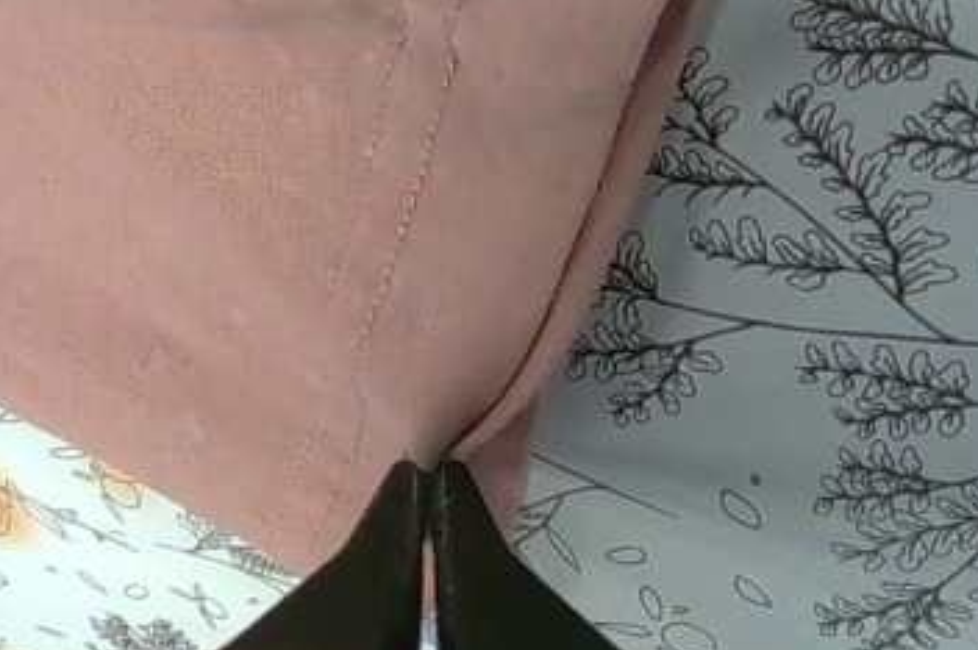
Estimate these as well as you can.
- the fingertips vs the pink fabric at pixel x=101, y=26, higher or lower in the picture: Lower
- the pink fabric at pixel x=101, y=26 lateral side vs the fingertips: Left
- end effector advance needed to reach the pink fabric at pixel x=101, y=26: 4.0 cm
